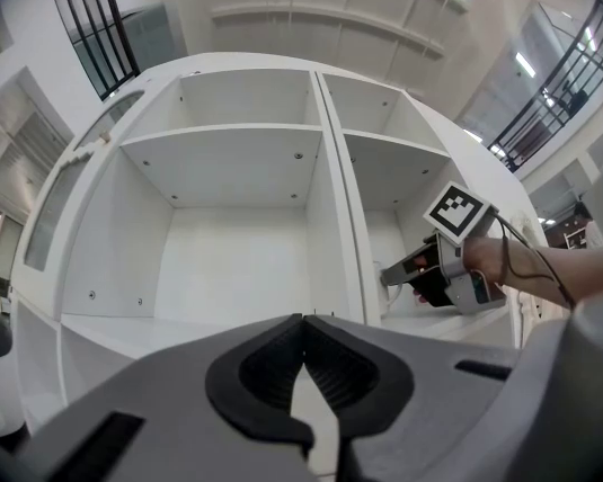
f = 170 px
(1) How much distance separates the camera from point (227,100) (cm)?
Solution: About 41.2 cm.
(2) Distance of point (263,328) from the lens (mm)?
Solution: About 85 mm.
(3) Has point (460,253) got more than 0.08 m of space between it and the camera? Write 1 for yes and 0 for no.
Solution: 1
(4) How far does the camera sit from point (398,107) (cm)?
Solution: About 40.8 cm.
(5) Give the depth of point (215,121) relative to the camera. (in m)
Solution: About 0.469 m.
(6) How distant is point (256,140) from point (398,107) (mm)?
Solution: About 490 mm.
